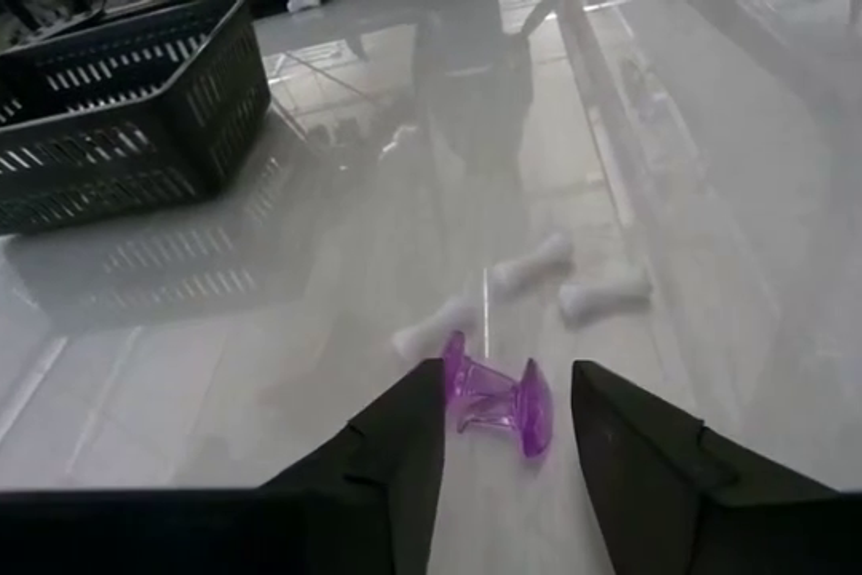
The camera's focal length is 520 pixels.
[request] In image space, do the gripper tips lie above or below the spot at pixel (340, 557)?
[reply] above
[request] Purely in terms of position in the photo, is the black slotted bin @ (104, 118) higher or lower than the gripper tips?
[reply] higher
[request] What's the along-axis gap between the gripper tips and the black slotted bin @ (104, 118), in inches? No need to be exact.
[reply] 4
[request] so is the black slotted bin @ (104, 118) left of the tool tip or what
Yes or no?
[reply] yes
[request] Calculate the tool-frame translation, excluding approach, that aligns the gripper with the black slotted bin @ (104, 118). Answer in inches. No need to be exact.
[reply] 6 left, 2 up
